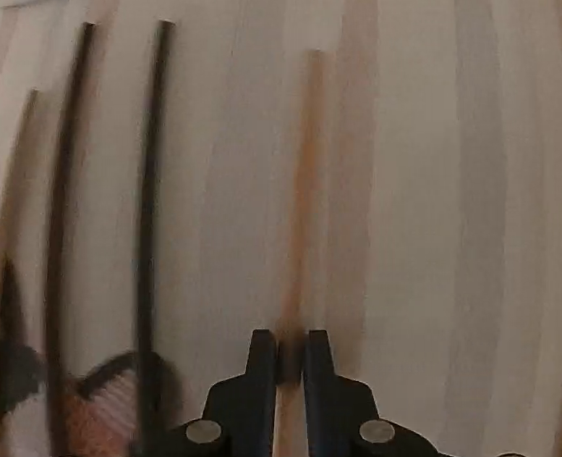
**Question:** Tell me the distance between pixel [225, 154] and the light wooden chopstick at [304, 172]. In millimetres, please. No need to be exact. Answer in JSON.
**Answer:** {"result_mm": 26}

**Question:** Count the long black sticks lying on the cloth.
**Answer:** There are two long black sticks.

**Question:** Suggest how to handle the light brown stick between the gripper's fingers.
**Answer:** Grip it gently across its thin width.

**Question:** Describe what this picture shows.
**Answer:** A black two-fingered gripper is positioned at a light brown stick on a pale striped cloth, with two black sticks and another brown stick to the left.

